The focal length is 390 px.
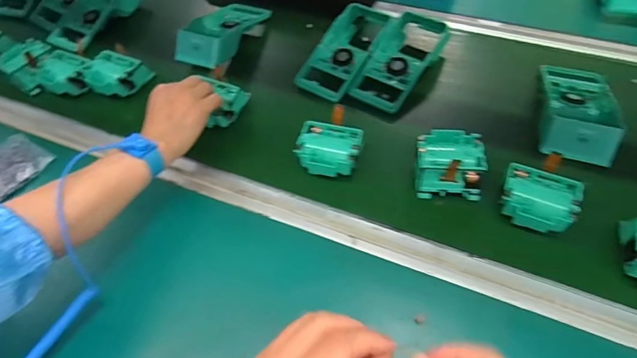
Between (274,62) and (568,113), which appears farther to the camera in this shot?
(274,62)

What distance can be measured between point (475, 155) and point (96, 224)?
0.420m

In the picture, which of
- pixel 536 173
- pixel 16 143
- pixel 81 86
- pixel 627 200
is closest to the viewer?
pixel 536 173

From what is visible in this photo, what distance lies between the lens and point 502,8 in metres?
0.840

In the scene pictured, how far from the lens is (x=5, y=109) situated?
605mm

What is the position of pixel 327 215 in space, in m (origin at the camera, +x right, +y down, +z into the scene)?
(0.011, 0.044, 0.476)

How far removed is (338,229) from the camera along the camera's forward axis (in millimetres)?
466

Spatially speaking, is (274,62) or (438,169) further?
(274,62)

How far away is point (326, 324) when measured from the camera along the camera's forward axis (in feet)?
0.831

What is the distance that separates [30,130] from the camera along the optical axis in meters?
0.620

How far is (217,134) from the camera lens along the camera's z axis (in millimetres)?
574

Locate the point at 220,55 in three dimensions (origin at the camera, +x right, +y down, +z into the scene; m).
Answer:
(-0.157, -0.198, 0.632)

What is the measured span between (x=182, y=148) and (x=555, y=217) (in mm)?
425

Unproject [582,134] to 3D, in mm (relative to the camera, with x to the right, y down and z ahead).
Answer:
(311, -53, 465)

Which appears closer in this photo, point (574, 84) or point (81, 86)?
point (574, 84)

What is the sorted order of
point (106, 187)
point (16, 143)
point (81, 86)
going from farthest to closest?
point (81, 86)
point (16, 143)
point (106, 187)

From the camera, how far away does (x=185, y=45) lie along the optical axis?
625 mm

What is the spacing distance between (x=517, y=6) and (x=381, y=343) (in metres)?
0.831

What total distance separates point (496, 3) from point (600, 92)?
0.397 m

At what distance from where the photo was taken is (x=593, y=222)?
51.0 centimetres

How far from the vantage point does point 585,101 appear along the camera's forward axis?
0.534 meters

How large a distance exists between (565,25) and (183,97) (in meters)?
0.762

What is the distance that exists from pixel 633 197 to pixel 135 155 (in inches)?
24.18
